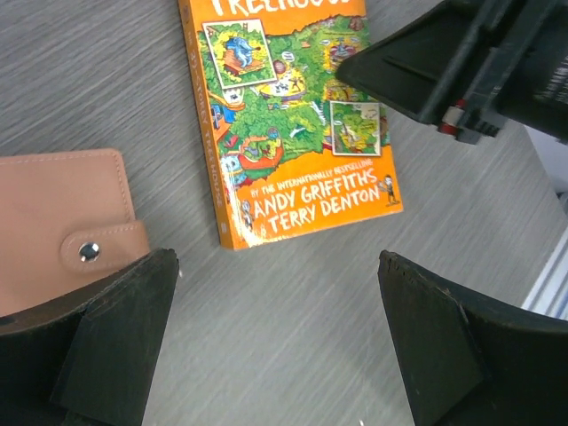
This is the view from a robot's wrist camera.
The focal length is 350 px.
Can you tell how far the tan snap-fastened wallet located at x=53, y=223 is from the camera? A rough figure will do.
7 in
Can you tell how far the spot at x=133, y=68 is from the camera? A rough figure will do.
8 in
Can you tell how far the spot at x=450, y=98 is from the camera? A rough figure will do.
7 in
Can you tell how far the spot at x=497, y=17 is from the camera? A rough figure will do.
7 in
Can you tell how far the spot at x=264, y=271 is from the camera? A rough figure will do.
9 in
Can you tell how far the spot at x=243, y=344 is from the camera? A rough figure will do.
9 in
